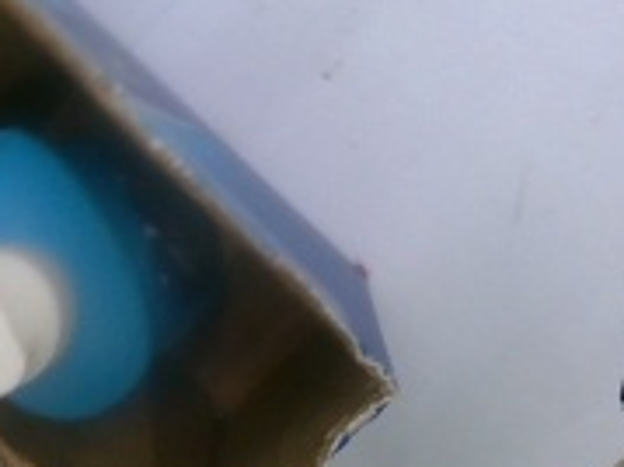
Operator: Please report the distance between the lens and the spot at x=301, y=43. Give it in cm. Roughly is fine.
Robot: 34 centimetres.
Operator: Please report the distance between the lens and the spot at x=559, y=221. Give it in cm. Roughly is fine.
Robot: 35 centimetres.
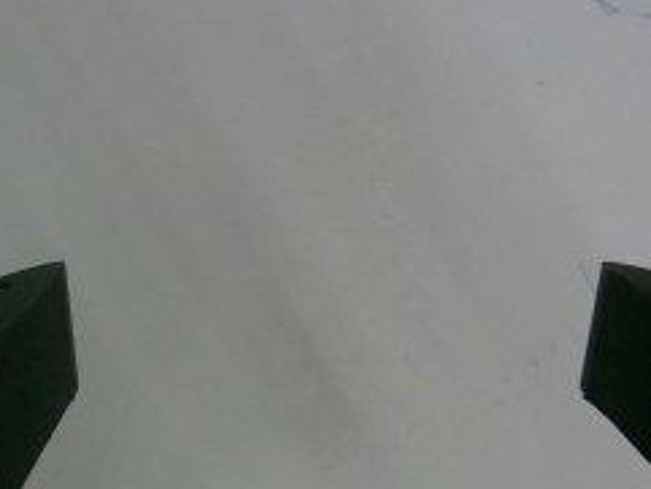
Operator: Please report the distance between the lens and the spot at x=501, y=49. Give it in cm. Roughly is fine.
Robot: 24 centimetres.
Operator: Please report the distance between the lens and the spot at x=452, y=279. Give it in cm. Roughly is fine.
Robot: 23 centimetres.
